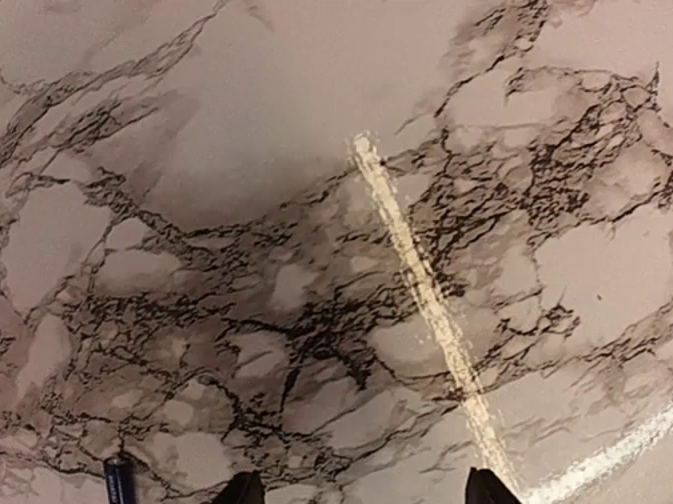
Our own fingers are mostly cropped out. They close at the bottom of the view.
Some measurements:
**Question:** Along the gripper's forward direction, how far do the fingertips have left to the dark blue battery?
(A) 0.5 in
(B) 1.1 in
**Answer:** (B) 1.1 in

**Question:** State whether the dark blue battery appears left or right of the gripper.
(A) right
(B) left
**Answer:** (B) left

